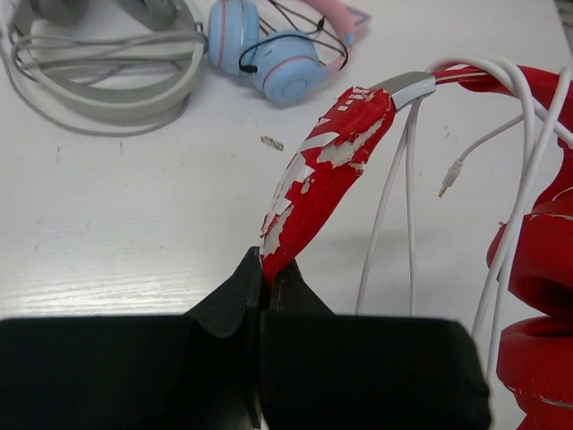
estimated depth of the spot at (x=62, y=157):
37.6 centimetres.
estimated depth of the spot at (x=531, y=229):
14.5 centimetres.
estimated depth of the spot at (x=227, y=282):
10.5 centimetres.
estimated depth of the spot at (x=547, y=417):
14.8 centimetres.
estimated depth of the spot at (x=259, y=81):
40.3 centimetres.
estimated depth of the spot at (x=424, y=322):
3.4 centimetres.
